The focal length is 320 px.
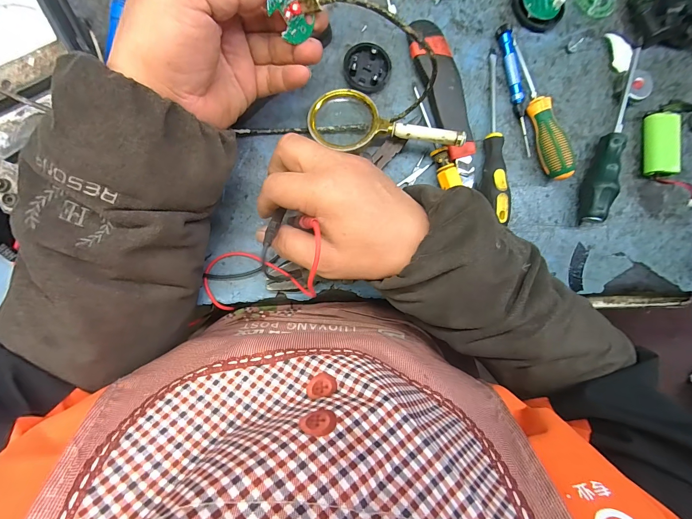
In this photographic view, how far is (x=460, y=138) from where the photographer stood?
305 millimetres

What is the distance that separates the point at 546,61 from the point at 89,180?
0.45 metres

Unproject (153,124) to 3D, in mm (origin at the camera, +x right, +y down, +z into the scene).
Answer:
(-112, -78, 187)

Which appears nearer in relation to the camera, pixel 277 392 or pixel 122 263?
pixel 277 392

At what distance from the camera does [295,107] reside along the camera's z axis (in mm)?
329

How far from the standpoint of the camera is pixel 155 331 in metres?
0.26

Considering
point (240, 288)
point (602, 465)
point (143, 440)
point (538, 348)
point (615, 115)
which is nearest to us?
point (143, 440)

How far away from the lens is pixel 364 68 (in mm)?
334

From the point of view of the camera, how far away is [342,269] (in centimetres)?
23.6

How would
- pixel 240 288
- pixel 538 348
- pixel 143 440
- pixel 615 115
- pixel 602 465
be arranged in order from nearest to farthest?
pixel 143 440
pixel 602 465
pixel 538 348
pixel 240 288
pixel 615 115

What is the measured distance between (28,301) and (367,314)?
26.0cm

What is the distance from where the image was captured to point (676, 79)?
15.34 inches

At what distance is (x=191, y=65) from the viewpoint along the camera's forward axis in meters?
0.20

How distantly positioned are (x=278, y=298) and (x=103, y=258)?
15.1 cm

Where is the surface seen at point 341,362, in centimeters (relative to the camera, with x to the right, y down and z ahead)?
(-0.3, 6.0, 18.7)

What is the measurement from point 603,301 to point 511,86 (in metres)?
0.28

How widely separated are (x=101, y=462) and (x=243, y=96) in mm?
246

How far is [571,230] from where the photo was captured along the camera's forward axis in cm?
36.3

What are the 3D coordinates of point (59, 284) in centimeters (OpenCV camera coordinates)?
(-17.8, 1.5, 20.0)

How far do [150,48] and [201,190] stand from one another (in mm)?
84

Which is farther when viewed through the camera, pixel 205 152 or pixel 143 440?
pixel 205 152

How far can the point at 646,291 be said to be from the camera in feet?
1.28
